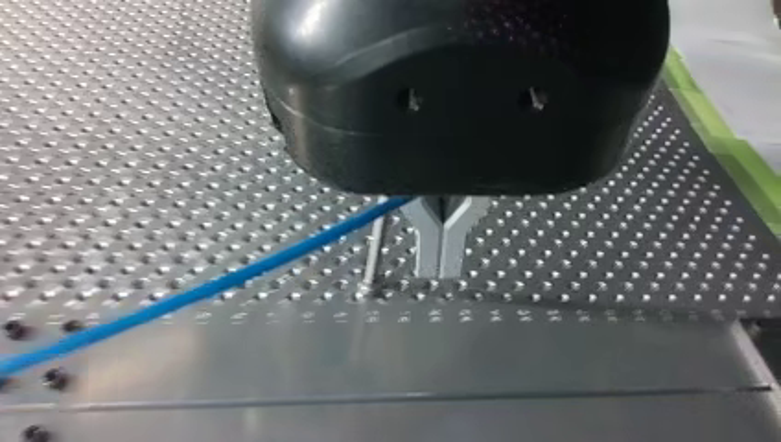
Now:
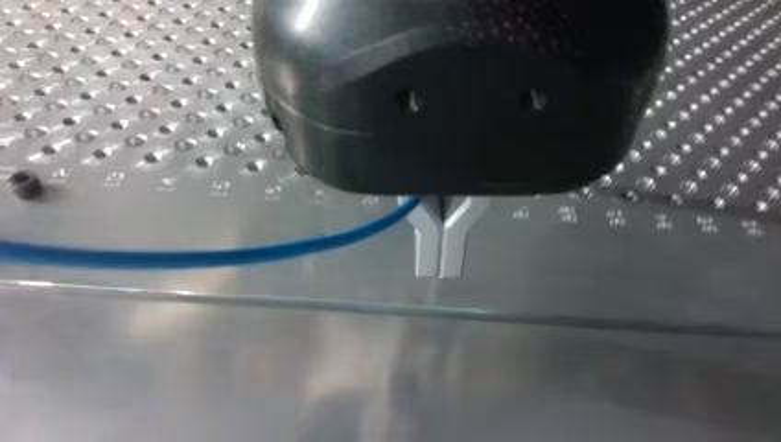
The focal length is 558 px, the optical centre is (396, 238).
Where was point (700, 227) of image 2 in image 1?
[521, 318]
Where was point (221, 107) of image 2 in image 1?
[197, 247]
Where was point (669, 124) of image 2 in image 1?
[513, 231]
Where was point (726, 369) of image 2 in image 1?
[520, 419]
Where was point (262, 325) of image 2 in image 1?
[240, 418]
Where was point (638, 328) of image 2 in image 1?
[470, 397]
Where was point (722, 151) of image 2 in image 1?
[546, 253]
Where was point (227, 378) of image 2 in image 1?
out of view
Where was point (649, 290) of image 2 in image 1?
[481, 369]
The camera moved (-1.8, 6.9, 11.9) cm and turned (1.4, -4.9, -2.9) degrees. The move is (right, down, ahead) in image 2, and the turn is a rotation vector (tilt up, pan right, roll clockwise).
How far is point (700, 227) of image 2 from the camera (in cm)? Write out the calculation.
In image 1: (521, 318)
Lens distortion: small
Corrected for the turn = (521, 318) rotated by (-1.4, 4.9, 2.9) degrees = (568, 342)
Disparity in x = 568 − 700 = -132 px
Pixels from centre = 568 − 396 = 172 px
Depth = (focal length × move right − pixels from centre × move ahead) / disparity = (558 × (-1.8) − 172 × 11.9) / (-132) = (-1004.4 − 2046.8) / (-132) = -3051.2 / (-132) = 23.1 cm
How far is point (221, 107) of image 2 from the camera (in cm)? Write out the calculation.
In image 1: (197, 247)
Lens distortion: small
Corrected for the turn = (197, 247) rotated by (-1.4, 4.9, 2.9) degrees = (249, 252)
Disparity in y = 252 − 107 = 145 px
Pixels from centre = 252 − 238 = 14 px
Depth = (focal length × move down − pixels from centre × move ahead) / disparity = (558 × 6.9 − 14 × 11.9) / 145 = (3850.2 − 166.6) / 145 = 3683.6 / 145 = 25.4 cm
